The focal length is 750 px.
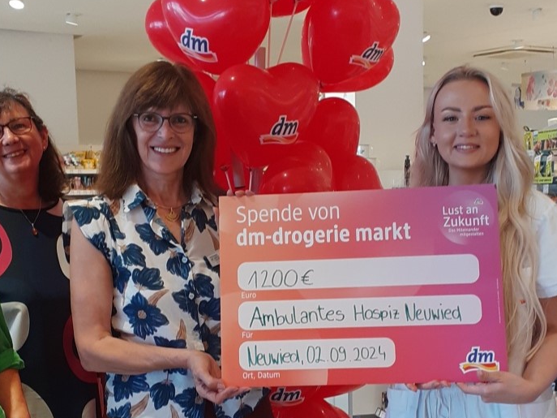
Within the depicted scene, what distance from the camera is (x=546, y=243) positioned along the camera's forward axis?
1633 mm

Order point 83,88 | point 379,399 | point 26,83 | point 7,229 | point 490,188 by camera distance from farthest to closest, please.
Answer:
point 83,88 → point 26,83 → point 379,399 → point 7,229 → point 490,188

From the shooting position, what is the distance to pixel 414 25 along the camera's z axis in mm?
5320

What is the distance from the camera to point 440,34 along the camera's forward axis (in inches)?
408

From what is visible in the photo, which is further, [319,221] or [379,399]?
[379,399]

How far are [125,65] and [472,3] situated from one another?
5.64 m

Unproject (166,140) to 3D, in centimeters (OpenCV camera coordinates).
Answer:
(-25, -15, 166)

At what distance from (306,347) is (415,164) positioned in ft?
1.77

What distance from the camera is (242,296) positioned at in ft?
5.33

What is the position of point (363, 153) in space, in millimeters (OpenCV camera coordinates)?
(571, -369, 5039)

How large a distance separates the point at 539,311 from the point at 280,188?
2.56 feet

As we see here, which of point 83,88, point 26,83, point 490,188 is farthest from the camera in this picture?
point 83,88

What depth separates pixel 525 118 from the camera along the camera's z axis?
54.4 feet

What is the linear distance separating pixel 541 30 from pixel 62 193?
946cm

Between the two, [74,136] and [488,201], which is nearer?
[488,201]

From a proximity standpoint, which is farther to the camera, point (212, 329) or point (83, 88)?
point (83, 88)

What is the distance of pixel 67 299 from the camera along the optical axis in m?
2.01

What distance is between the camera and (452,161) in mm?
1699

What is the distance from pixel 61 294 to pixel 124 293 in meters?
0.45

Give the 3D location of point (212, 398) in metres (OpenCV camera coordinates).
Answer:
(-0.14, 0.39, 1.53)

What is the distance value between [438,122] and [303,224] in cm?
39

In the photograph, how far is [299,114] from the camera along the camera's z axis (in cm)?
215

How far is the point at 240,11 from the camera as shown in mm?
2071
